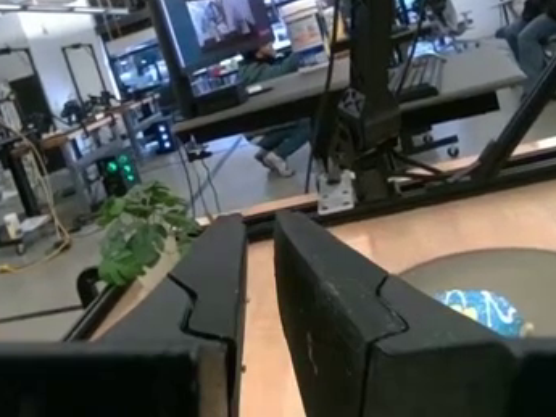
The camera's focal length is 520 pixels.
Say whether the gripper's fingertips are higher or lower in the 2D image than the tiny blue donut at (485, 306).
Higher
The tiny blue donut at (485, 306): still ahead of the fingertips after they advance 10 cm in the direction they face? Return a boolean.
True
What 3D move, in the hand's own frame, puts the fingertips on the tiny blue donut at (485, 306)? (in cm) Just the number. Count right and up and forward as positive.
(+20.7, -20.8, +23.7)
